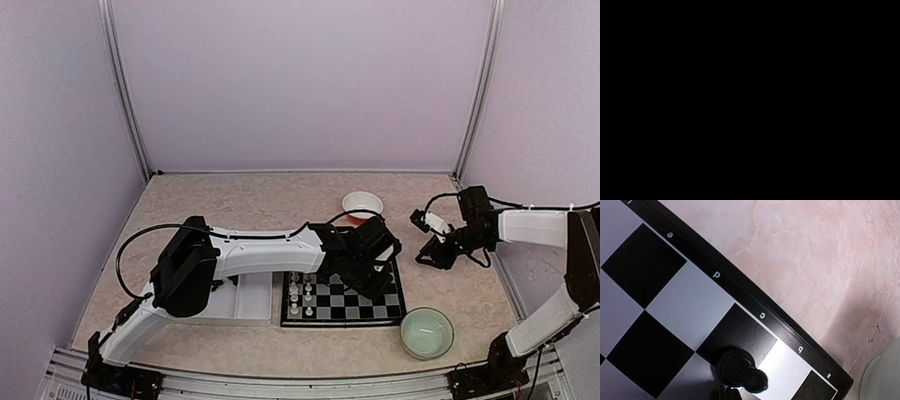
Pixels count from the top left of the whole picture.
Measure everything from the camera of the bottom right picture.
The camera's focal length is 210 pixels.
What offset, measured in the gripper's frame, separates the fingertips from the board located at column 622, row 270? (Unit: inches) Answer: left by 1.9in, up by 2.2in, forward by 1.0in
